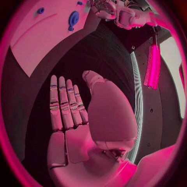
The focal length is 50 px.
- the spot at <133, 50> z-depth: 195 cm.
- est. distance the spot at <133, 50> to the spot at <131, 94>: 223 cm.
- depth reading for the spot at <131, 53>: 211 cm.
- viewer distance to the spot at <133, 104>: 130 cm.
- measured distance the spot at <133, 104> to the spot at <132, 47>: 236 cm.
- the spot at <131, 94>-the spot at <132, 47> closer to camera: The spot at <131, 94>.
